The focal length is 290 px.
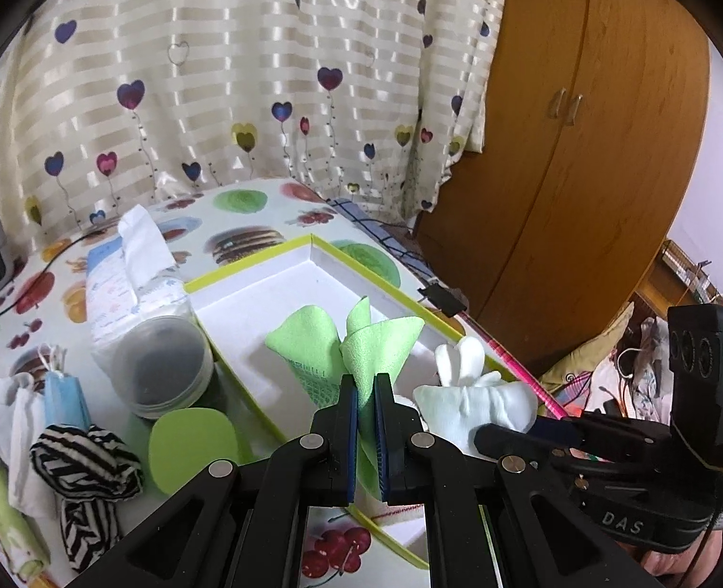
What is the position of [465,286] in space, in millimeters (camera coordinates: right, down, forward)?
(386, -31, 1041)

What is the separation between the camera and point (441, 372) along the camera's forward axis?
178 millimetres

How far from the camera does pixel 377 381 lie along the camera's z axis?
11.0 cm

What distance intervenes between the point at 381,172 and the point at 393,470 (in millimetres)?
866

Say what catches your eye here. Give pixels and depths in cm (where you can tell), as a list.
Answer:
- blue mask (63,398)
- striped black-and-white cloth (84,460)
- wooden wardrobe (577,150): 56.2 cm
- tissue pack (125,278): 16.1 cm
- folded green cloth (377,345): 12.5 cm
- lidded round tub (165,364): 13.7 cm

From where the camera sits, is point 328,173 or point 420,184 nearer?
point 328,173

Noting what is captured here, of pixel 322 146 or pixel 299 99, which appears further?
pixel 322 146

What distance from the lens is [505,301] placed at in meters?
0.921

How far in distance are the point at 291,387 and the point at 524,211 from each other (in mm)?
846

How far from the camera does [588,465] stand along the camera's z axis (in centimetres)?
8.0

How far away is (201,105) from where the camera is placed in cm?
43.3

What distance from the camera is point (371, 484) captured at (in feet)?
0.331

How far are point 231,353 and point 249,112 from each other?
0.544 m

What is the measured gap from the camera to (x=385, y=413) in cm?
9.0

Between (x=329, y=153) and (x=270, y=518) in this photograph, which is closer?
(x=270, y=518)

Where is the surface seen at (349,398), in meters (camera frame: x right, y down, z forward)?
(-0.004, 0.037, 0.100)

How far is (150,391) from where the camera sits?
12.2cm

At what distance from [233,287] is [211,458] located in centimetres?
18.4
